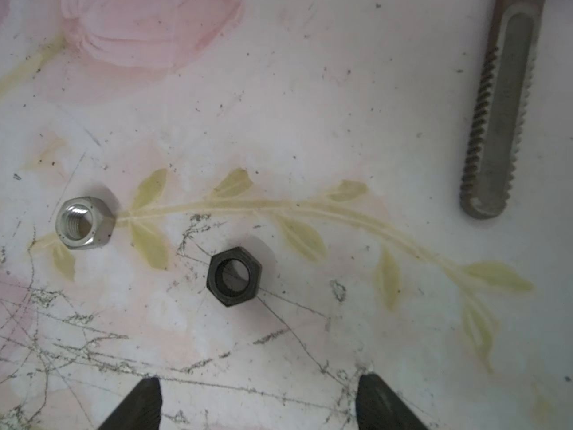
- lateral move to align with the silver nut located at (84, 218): Left 9.1 cm
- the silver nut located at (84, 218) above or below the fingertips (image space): Above
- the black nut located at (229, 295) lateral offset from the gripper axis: Left 1.3 cm
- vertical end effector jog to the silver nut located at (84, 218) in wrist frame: Up 2.1 cm
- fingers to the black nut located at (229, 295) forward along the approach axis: 4.5 cm
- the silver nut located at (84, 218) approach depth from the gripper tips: 7.8 cm
